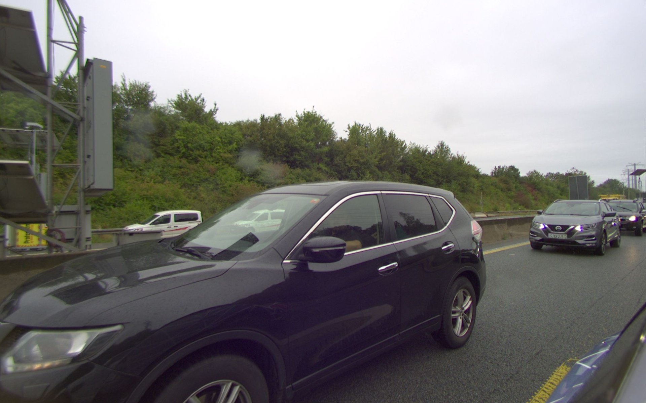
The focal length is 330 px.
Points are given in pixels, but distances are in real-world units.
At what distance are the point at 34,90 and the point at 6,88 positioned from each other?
90cm

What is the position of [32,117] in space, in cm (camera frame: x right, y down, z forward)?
(-2325, -629, 2714)

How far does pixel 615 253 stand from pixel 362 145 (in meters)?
39.0

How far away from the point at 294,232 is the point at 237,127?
38.1 meters

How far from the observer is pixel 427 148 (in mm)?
59020

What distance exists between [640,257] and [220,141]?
115 feet

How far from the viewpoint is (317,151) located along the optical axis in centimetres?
4202

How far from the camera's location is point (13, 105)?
27.1m

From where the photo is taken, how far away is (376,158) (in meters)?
47.7

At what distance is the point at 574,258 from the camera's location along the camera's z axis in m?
8.74

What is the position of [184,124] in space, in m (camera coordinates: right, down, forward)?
(-13.72, -7.18, 34.07)

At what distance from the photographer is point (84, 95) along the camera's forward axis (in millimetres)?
5632

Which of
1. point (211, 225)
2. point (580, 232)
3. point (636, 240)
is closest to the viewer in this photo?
point (211, 225)

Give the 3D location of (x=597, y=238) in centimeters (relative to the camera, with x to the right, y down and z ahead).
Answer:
(770, 110, 922)

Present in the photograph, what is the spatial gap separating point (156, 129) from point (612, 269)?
36.2 metres

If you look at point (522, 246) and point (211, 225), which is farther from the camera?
point (522, 246)

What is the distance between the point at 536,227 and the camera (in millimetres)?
10155

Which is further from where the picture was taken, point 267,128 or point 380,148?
point 380,148

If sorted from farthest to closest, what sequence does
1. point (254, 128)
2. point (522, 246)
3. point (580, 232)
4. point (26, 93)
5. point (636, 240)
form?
point (254, 128), point (636, 240), point (522, 246), point (580, 232), point (26, 93)

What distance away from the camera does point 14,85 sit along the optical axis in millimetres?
5319

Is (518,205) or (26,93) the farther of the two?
(518,205)

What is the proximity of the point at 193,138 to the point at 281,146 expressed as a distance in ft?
31.0

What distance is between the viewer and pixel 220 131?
118 feet
